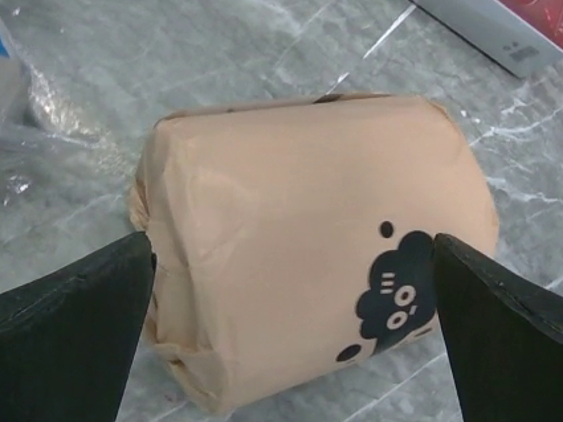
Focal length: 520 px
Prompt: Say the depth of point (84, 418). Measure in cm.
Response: Depth: 11.0 centimeters.

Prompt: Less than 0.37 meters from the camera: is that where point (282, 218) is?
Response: yes

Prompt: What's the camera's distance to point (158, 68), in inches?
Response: The depth is 10.0 inches.

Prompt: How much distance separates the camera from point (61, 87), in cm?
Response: 23.9 centimeters from the camera.

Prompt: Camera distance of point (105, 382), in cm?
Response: It's 12.0 centimeters away.

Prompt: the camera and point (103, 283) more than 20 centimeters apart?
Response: no

